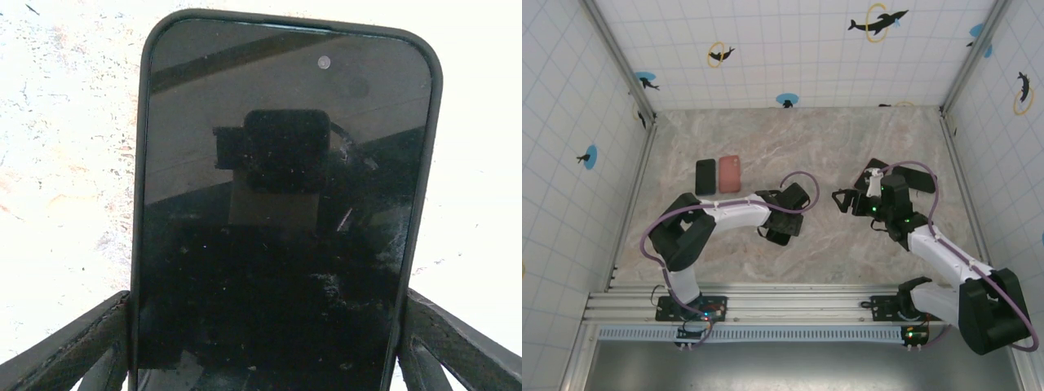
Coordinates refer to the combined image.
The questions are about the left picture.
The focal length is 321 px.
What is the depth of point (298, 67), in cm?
8.1
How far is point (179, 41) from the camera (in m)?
0.08
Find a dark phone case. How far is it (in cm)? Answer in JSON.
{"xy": [139, 163], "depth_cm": 8.5}
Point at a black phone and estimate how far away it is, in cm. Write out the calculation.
Pixel: (286, 203)
Edges: (135, 198), (419, 212)
Span in pixels = sqrt((419 - 135)^2 + (212 - 198)^2) = 284 px
True span ≈ 7.7 cm
Distance = focal length * true span / span in pixels = 321 * 7.7 / 284 = 8.7 cm
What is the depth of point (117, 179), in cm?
9.3
